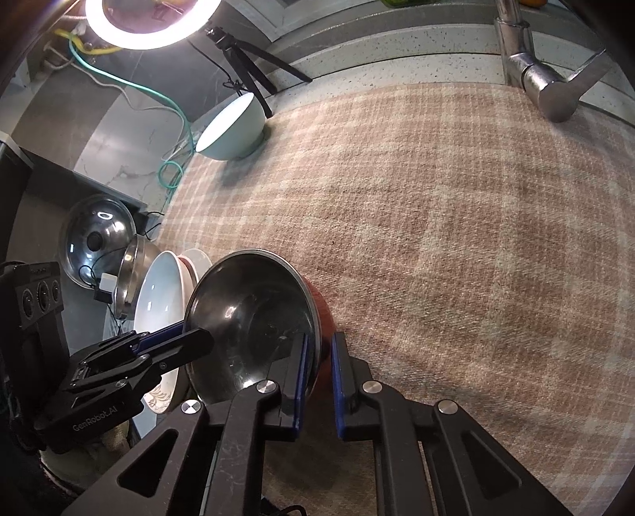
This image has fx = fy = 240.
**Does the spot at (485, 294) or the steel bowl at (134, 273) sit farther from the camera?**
The steel bowl at (134, 273), I'd say.

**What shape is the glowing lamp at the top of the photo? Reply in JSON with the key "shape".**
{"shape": "ring"}

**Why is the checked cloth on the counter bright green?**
It isn't green; it's beige-brown.

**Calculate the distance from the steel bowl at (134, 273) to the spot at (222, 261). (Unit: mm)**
It's about 233 millimetres.

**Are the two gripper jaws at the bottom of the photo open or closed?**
The two jaws are open, with a gap between them.

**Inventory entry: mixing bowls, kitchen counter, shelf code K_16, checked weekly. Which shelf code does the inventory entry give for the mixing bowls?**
The shelf code given for the mixing bowls is K_16.

